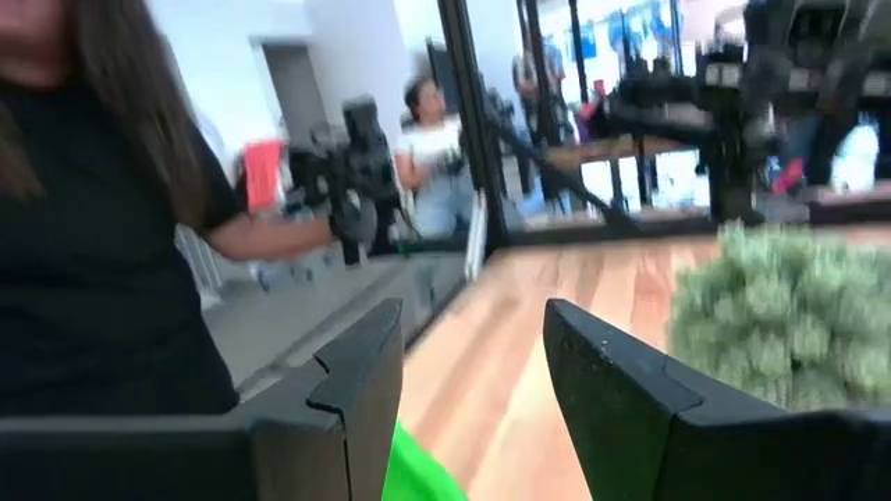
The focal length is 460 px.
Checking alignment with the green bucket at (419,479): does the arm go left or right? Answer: left
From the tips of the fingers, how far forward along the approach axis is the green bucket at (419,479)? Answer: 25 millimetres
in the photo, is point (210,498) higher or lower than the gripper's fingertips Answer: lower
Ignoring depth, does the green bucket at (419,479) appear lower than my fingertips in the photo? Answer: yes
